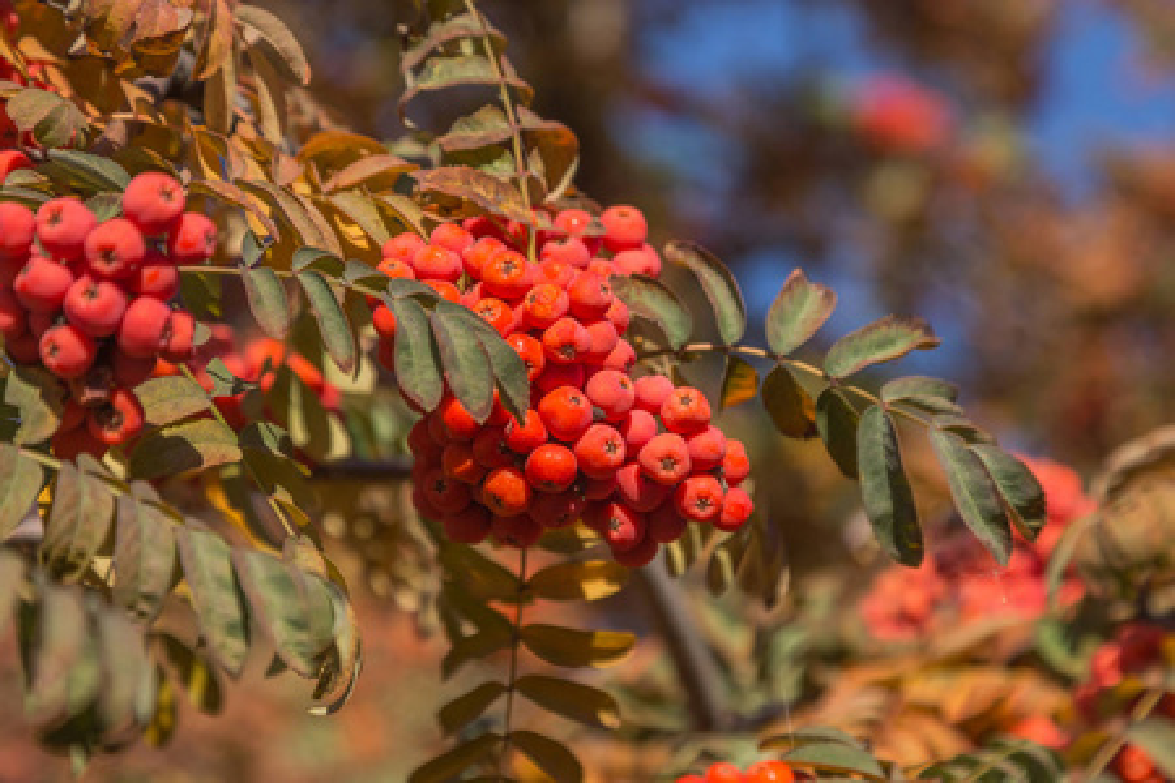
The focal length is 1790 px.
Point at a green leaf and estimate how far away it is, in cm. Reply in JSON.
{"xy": [889, 489], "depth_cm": 33.0}
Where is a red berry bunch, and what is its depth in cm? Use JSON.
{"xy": [570, 398], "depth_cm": 30.9}
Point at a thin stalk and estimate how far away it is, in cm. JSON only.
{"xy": [513, 659], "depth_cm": 37.6}
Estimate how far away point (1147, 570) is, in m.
0.429
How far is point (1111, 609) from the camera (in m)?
0.450
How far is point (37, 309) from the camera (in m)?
0.280
